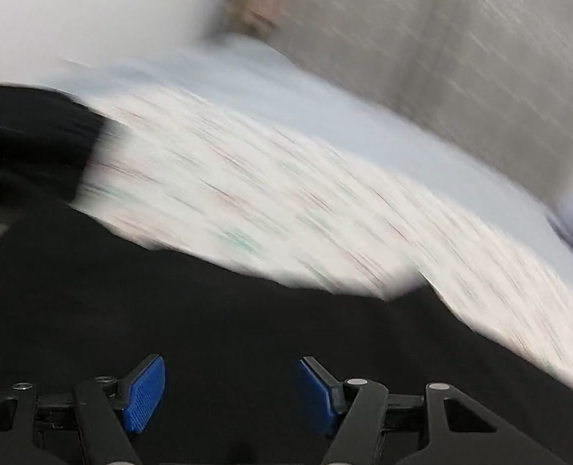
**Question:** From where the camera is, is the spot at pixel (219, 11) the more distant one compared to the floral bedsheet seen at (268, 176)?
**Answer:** yes

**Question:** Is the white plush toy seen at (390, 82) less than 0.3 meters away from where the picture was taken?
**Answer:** I don't see the white plush toy anywhere in the frame.

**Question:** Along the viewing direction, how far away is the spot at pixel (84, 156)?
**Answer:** The spot at pixel (84, 156) sits about 0.256 meters away.

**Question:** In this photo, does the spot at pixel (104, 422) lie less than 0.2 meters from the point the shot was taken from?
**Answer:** yes

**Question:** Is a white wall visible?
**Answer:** yes

